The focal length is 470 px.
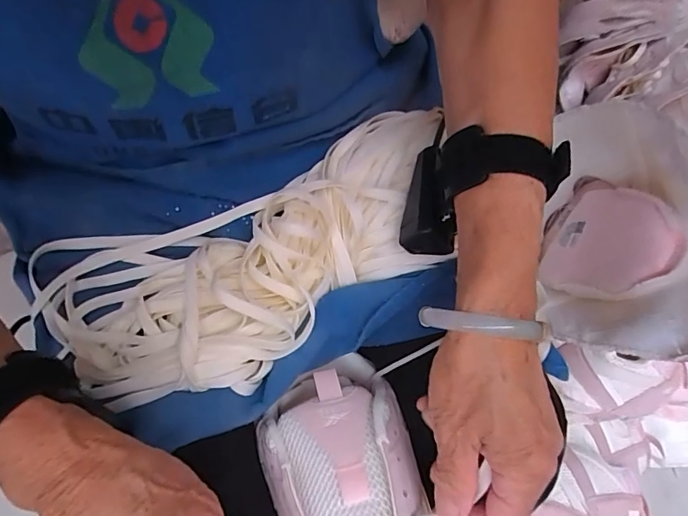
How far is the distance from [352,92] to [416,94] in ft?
0.255

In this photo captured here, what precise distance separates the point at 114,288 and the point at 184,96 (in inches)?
5.57

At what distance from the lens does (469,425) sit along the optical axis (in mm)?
223

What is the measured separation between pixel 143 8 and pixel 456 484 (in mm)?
280

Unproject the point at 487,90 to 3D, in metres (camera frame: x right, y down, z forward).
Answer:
(0.078, -0.091, 0.254)

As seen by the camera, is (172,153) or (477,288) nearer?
(477,288)

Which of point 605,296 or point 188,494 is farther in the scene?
point 605,296

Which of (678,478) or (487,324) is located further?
(678,478)

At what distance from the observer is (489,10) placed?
0.261 m

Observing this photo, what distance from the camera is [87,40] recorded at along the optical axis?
0.220 meters

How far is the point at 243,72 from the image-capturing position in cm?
26.3

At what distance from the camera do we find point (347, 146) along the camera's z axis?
13.71 inches

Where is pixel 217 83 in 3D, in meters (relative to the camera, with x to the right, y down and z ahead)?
(-0.072, -0.098, 0.263)

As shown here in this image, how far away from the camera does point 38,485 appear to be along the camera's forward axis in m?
0.201

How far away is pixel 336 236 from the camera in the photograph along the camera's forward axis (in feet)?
1.090

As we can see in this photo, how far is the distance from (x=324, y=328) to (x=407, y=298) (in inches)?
2.65

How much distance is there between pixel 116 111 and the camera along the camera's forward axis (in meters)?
0.259

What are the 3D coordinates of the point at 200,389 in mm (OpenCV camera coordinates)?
(-89, 82, 291)

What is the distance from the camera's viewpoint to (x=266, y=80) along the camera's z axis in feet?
0.885

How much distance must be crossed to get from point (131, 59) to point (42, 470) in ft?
0.640

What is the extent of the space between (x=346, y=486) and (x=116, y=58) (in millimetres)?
257

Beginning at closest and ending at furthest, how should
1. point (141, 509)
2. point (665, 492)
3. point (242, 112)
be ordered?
point (141, 509) < point (242, 112) < point (665, 492)

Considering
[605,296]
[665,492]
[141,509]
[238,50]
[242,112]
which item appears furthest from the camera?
[665,492]
